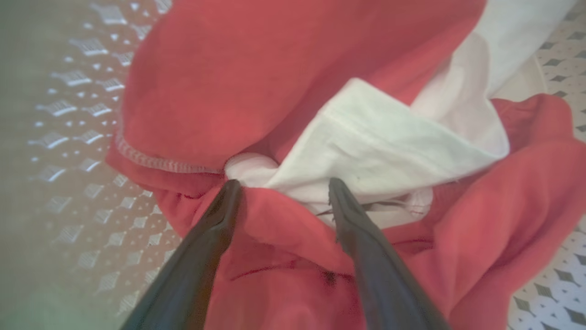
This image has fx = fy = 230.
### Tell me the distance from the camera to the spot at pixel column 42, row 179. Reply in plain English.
Close to 7.6 in.

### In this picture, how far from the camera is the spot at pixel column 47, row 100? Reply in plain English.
I'd say 7.3 in.

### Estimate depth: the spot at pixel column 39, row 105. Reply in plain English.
Its depth is about 7.4 in.

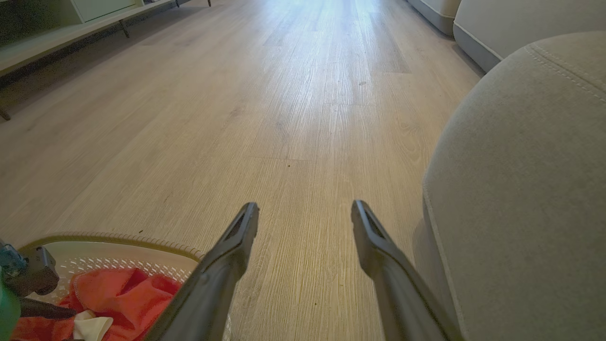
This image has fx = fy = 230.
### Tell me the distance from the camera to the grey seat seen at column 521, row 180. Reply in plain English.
Close to 7.4 in.

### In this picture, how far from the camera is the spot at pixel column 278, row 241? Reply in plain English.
I'd say 17.5 in.

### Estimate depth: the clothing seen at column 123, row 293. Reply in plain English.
Its depth is about 11.5 in.

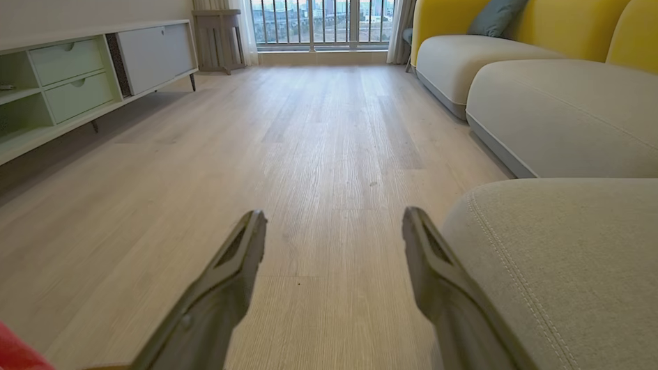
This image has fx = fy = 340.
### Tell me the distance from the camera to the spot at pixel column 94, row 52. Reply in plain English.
Close to 60.1 in.

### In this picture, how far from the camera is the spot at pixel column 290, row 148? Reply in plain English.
I'd say 62.1 in.

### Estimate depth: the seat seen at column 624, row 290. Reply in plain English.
Its depth is about 11.6 in.

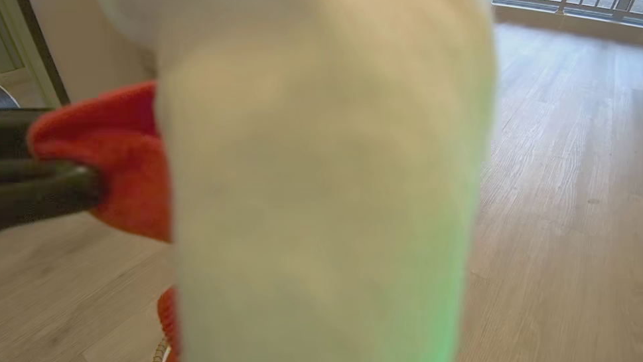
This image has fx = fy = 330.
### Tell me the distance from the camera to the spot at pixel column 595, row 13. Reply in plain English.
Close to 115.7 in.

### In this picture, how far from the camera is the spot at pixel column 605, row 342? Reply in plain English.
I'd say 24.5 in.

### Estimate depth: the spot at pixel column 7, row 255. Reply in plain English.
Its depth is about 29.0 in.

